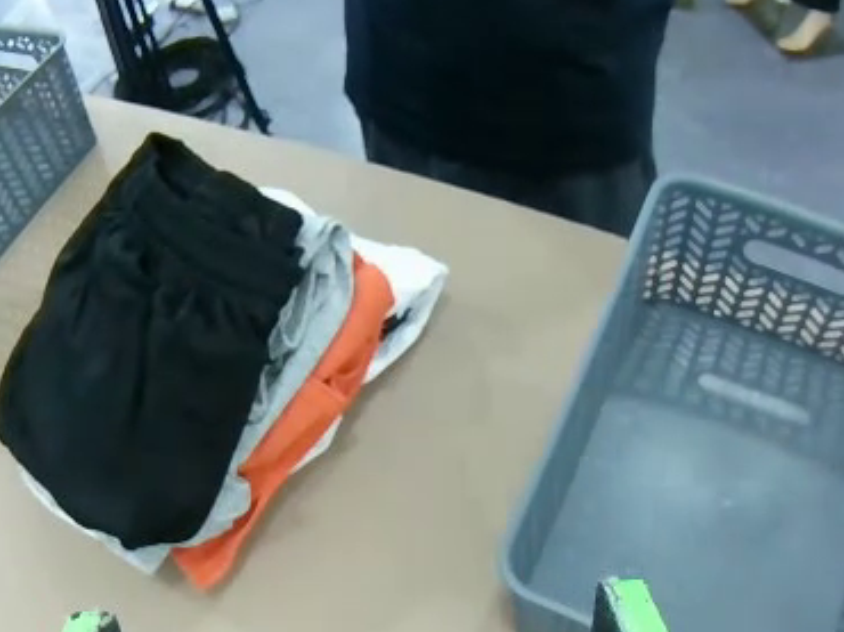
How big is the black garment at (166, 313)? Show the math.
Physical span: about 22.4 cm
Opposite edges: (70, 517), (232, 177)
Span in the image = sqrt((232 - 70)^2 + (517 - 177)^2) = 377 px
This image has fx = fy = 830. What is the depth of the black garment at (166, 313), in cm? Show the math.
Distance = focal length * physical span / span in the image = 830 * 22.4 / 377 = 49.3 cm
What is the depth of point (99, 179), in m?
0.75
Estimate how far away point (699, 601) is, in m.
0.49
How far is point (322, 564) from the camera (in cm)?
53.5
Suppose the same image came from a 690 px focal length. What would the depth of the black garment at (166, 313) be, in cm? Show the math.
Distance = focal length * physical span / span in the image = 690 * 22.4 / 377 = 41.0 cm
